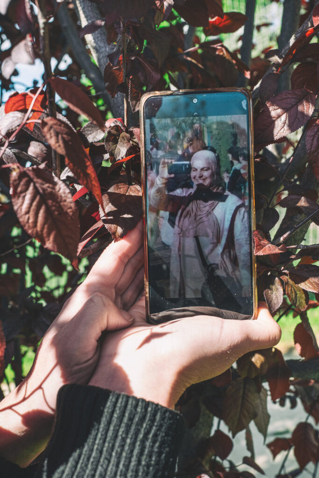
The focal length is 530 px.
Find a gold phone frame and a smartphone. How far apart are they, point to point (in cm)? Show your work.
Gold phone frame: at (145, 224), depth ~ 38.1 cm
Smartphone: at (199, 204), depth ~ 38.0 cm
Gap across the image ~ 4.1 cm
Depth gap = 38.1 - 38.0 = 0.1 cm
Straight-line distance = sqrt(gap across the image**2 + depth gap**2) = sqrt(4.1**2 + 0.1**2) = 4.1 cm
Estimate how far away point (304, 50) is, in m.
0.359
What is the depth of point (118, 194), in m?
0.354
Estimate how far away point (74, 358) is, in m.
0.359
